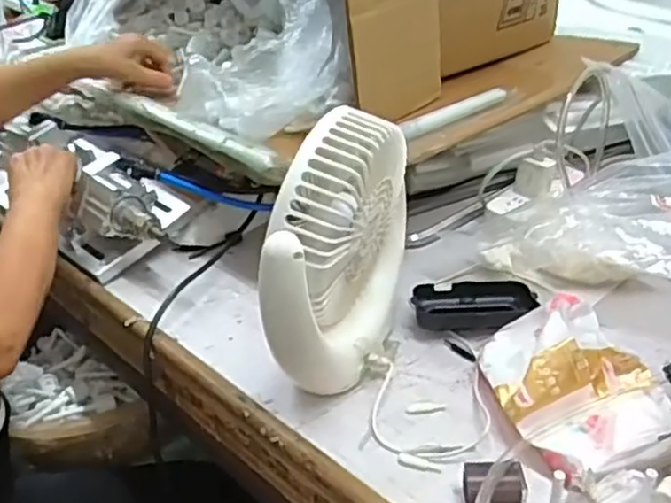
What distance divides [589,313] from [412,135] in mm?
256

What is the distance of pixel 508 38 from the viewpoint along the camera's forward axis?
946 mm

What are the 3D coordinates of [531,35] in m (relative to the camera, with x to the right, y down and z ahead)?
(0.280, -0.308, 0.983)

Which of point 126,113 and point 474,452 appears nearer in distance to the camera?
point 474,452

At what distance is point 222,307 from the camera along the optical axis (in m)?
0.686

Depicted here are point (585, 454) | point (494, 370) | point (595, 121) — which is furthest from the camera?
point (595, 121)

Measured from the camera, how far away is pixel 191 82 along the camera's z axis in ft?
2.437

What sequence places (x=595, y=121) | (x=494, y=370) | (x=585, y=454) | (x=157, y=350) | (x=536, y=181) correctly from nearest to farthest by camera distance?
(x=585, y=454), (x=494, y=370), (x=157, y=350), (x=536, y=181), (x=595, y=121)

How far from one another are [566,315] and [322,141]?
0.236m

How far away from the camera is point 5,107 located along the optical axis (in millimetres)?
829

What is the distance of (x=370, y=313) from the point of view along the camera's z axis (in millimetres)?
603

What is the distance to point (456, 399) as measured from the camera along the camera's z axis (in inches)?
21.88

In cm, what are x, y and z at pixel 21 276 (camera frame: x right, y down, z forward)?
(-26.1, 2.1, 57.4)

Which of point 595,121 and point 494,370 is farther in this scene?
point 595,121

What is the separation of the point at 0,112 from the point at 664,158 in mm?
758

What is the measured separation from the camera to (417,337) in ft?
2.064

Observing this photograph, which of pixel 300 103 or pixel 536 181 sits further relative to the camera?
pixel 536 181

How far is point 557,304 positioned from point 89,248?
0.495 meters

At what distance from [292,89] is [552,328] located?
1.032 feet

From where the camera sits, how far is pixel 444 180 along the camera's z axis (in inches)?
34.99

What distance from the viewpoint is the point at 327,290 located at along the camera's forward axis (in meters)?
0.502

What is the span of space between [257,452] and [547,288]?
1.082 ft

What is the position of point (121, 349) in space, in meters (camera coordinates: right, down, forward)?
(-0.210, 0.096, 0.677)
